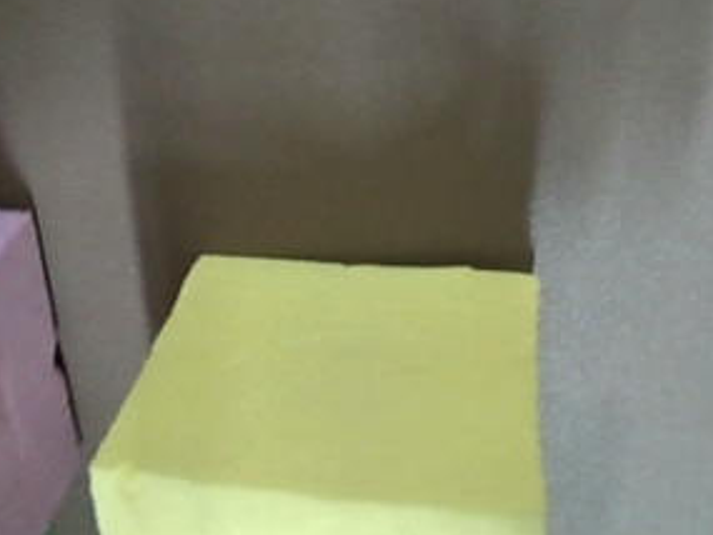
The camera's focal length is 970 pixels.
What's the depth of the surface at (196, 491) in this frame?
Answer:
13.0 centimeters
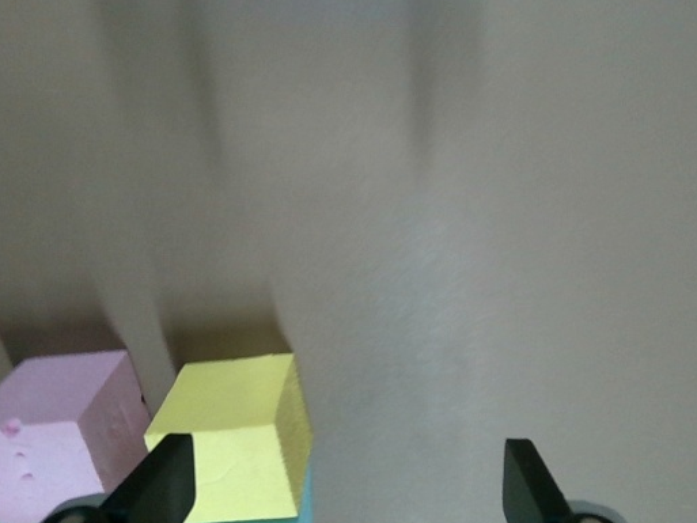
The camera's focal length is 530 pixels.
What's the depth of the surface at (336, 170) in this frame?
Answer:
25.3 centimeters
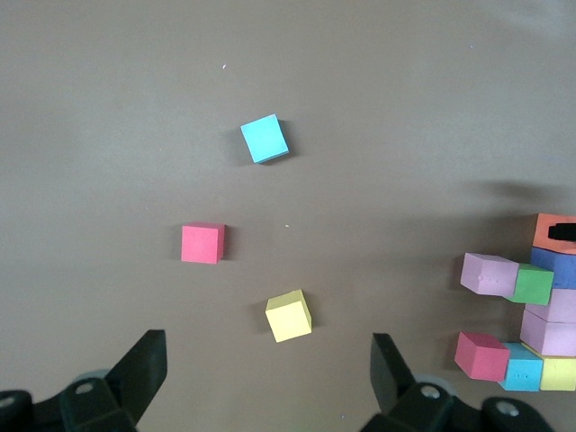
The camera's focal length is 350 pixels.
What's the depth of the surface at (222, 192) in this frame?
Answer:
62.1 centimeters
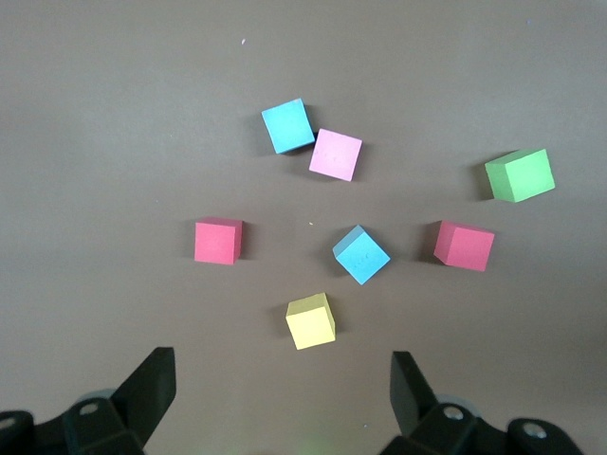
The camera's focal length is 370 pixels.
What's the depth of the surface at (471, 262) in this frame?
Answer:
54.8 centimeters
